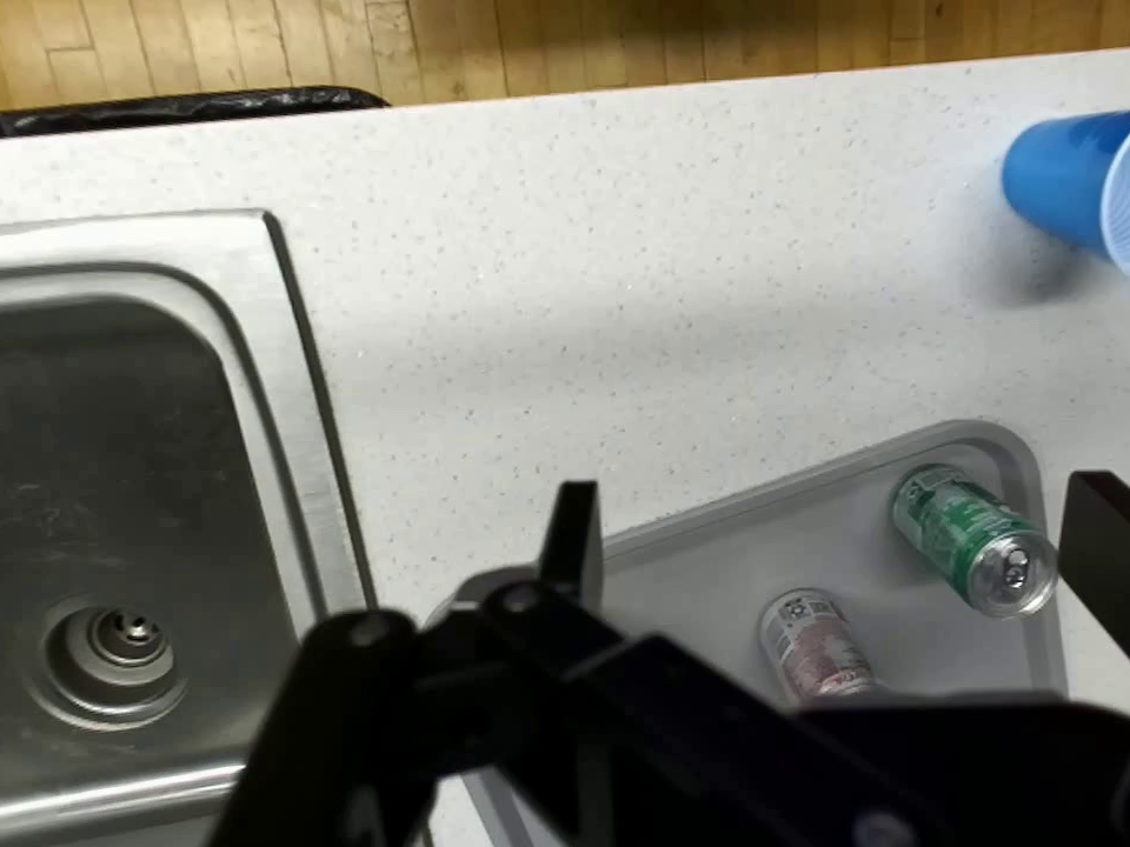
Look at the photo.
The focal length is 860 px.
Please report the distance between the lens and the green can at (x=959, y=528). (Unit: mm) about 477 millimetres
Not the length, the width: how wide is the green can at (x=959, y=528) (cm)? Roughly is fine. about 5 centimetres
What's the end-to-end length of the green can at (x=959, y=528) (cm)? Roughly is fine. about 11 centimetres
